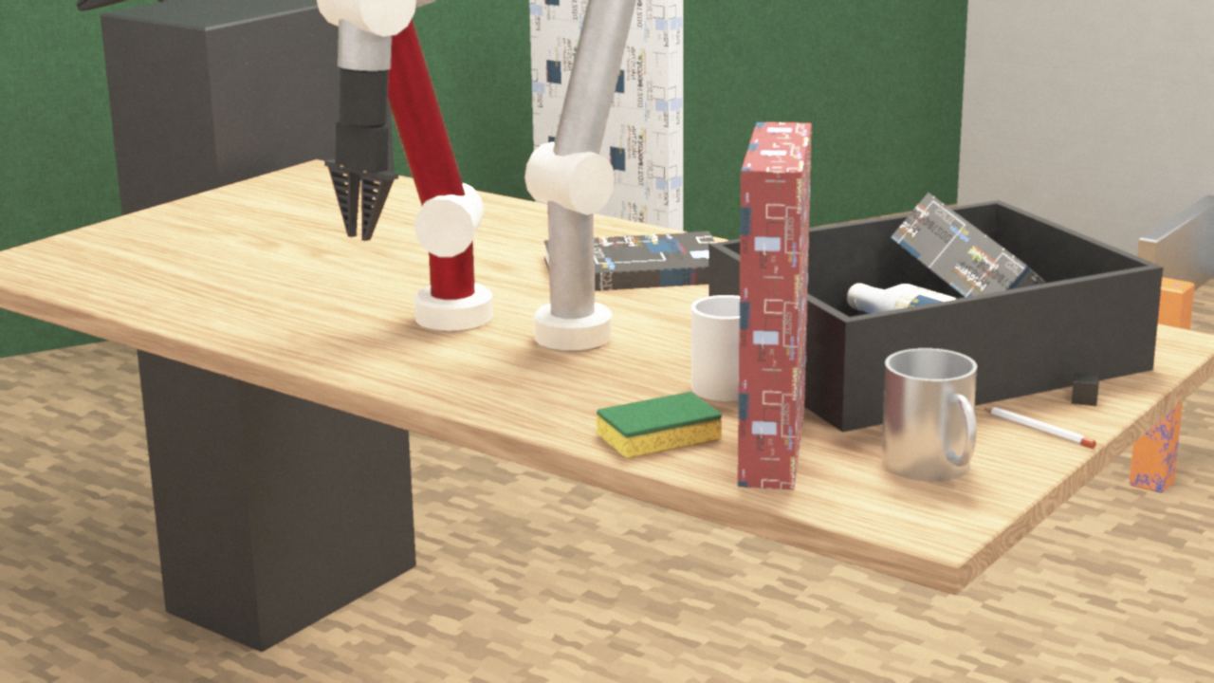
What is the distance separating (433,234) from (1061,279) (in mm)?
736

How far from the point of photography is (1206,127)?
492.3 centimetres

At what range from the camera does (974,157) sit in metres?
5.367

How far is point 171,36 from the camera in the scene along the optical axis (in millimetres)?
2833

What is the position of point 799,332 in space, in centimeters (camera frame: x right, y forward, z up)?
(18.0, 170.3, 0.8)

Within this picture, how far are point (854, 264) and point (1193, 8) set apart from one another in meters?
3.083

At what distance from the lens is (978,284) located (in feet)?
6.600

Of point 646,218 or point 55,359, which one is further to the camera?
point 55,359

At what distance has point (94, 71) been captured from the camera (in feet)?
14.573

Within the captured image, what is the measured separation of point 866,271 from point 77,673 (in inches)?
65.46

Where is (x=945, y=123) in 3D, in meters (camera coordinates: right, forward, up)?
(1.047, 5.630, 0.674)

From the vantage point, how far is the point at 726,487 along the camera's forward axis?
174.3cm

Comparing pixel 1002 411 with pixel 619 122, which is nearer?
pixel 1002 411

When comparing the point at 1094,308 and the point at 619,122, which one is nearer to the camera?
the point at 1094,308

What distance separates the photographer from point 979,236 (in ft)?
6.697

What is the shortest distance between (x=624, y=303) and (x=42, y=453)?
2161mm

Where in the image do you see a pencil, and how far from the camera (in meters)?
(1042, 428), 1.850 meters

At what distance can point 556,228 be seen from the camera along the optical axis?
2066mm
